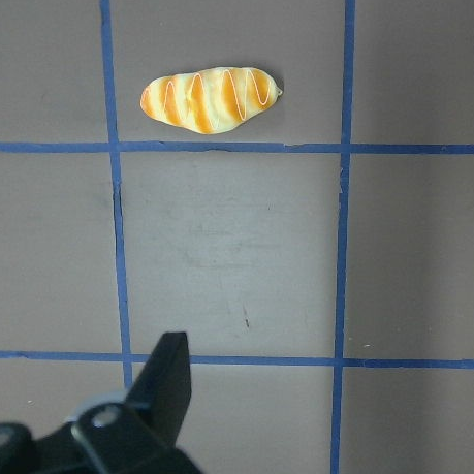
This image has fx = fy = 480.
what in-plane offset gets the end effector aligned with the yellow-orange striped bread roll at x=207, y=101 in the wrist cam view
106mm to the left, 90mm up
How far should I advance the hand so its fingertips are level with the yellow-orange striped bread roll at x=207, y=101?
Around 318mm
